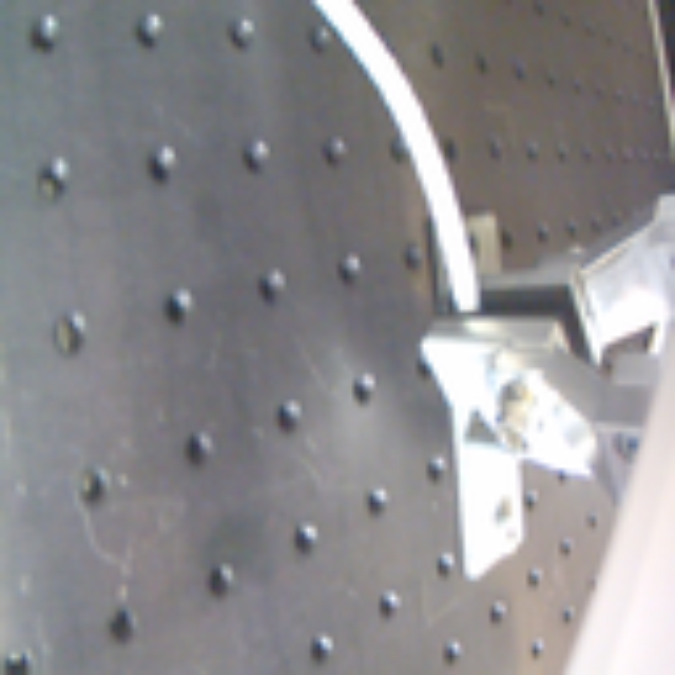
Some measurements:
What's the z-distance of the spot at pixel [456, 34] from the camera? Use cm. roughly 18.1 centimeters
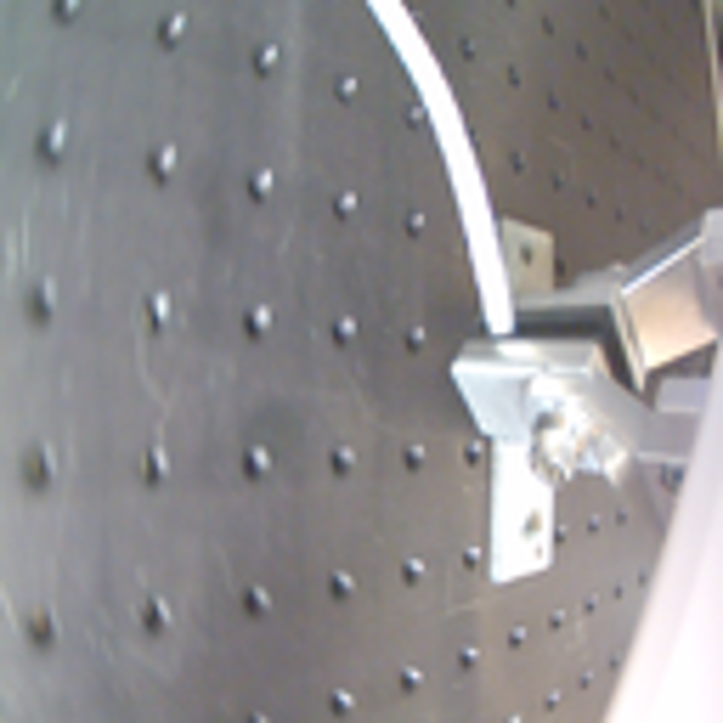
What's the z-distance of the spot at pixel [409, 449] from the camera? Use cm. roughly 16.6 centimeters
